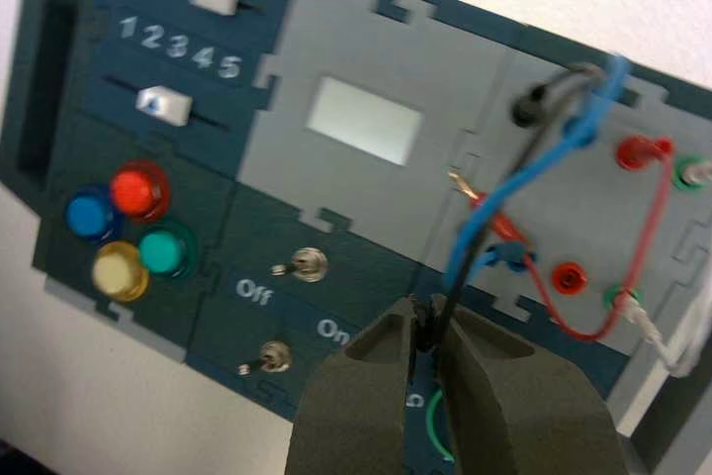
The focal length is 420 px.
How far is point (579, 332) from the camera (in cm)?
18.3
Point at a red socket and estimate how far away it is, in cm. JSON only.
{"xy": [569, 276], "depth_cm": 18.0}
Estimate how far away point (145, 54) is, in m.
0.207
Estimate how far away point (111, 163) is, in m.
0.221
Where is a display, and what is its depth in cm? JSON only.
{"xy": [366, 121], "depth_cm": 19.0}
